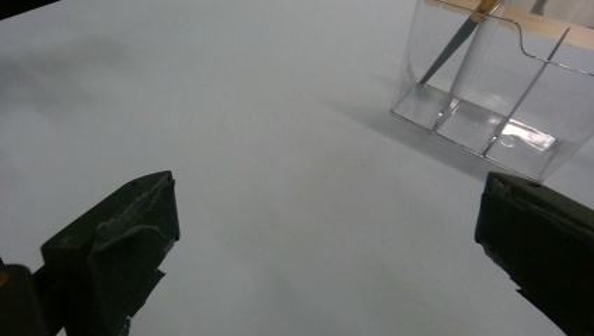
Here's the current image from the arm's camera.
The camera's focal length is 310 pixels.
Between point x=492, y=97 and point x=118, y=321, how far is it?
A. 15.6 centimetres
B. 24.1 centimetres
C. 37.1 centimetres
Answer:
B.
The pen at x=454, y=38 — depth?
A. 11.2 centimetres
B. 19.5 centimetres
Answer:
B.
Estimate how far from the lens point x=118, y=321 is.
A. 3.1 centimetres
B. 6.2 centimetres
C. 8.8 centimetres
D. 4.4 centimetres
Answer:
B.
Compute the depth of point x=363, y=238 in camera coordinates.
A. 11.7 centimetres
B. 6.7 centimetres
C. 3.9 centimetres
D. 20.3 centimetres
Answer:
D.
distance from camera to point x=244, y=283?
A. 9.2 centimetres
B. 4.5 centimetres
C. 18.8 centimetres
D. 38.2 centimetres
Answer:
C.
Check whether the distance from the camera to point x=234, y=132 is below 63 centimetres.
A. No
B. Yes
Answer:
B.
